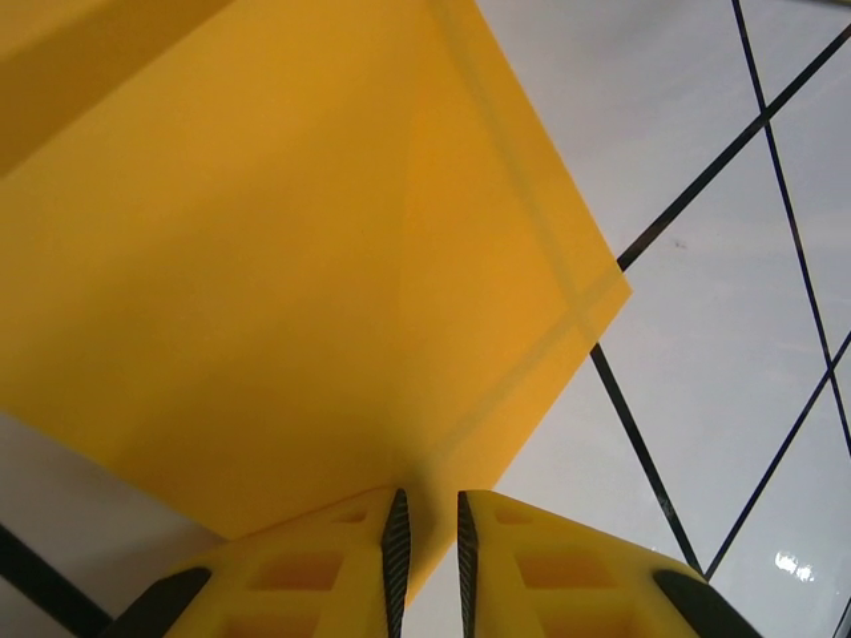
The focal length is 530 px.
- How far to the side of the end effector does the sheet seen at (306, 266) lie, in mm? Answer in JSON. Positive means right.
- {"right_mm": -20}
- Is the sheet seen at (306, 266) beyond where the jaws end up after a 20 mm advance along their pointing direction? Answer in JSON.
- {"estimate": false}
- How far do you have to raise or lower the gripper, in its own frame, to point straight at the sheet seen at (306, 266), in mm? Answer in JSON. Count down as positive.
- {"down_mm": -43}
